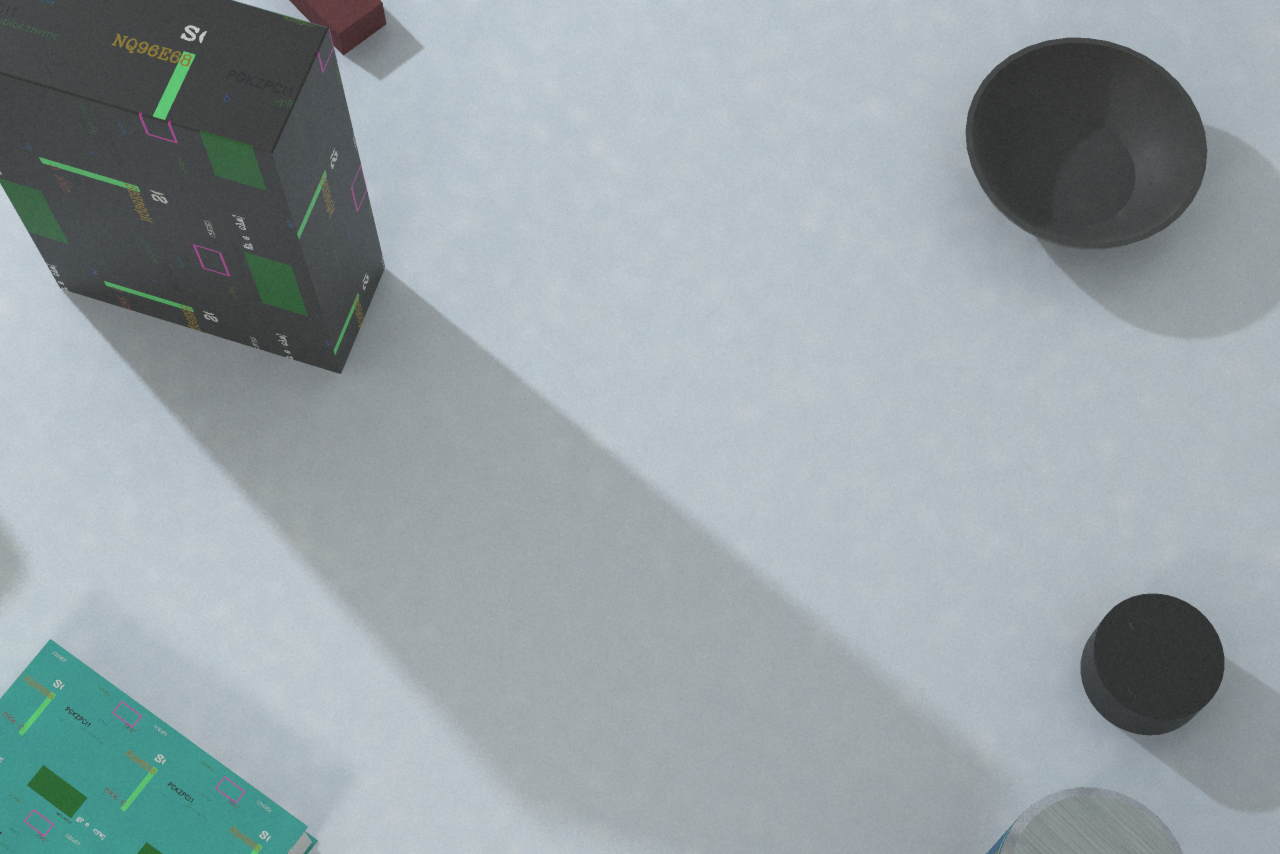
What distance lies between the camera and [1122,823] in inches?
31.05

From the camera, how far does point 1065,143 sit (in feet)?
3.358

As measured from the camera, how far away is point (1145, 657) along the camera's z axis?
2.947ft

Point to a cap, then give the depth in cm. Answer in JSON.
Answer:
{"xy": [1152, 664], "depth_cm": 89.7}

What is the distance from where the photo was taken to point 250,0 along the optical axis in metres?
1.055

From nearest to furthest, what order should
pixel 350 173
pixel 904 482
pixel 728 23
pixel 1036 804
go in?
1. pixel 1036 804
2. pixel 350 173
3. pixel 904 482
4. pixel 728 23

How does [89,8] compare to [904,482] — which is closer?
[89,8]

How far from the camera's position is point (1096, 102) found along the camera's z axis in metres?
1.026

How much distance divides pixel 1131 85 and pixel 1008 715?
1.066 ft

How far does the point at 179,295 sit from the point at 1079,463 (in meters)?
0.427

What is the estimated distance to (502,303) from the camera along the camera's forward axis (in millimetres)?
992

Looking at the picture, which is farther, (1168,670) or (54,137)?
(1168,670)

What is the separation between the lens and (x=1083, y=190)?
1.013 metres

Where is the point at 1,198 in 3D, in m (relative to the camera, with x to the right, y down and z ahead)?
(-0.315, -0.113, 1.011)

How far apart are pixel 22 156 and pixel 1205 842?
58.7 cm

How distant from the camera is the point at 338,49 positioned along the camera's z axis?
1.043m

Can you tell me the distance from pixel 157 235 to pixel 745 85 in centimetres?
31.5

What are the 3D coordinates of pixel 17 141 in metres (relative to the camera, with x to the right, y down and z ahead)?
(-0.257, -0.118, 0.848)

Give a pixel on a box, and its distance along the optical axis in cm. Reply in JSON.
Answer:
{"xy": [191, 167], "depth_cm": 81.7}
